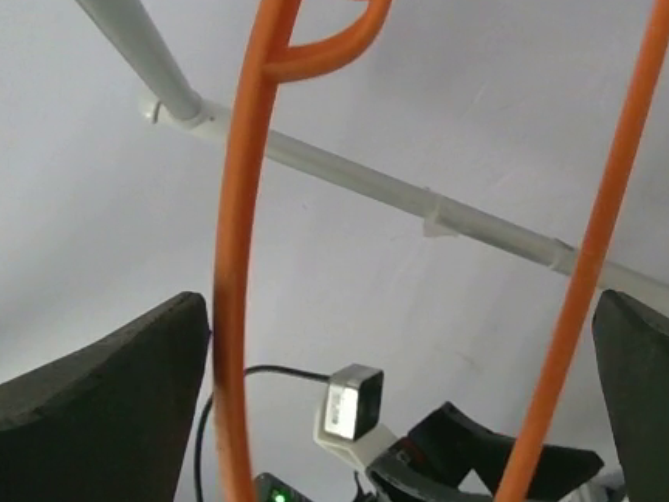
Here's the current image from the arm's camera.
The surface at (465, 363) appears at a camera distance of 76.8 centimetres.
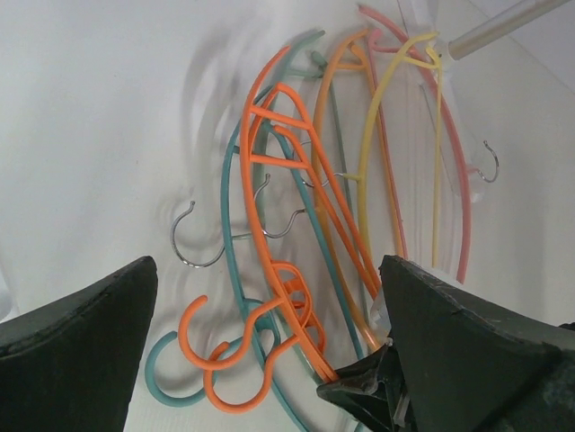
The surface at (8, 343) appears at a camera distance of 6.8 centimetres.
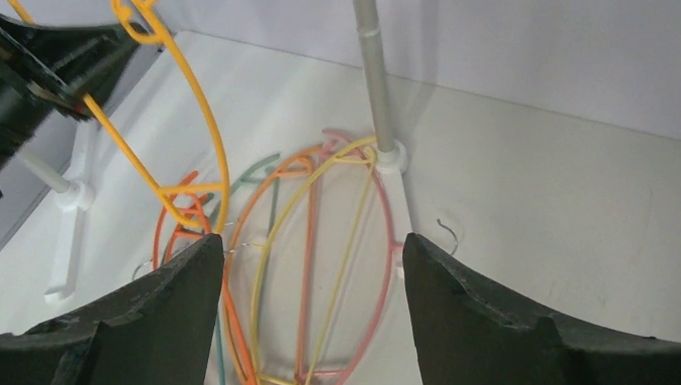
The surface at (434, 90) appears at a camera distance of 70.7 centimetres.
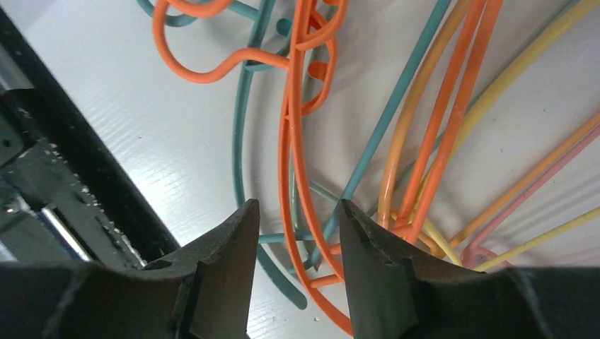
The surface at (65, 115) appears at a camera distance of 24.6 centimetres.
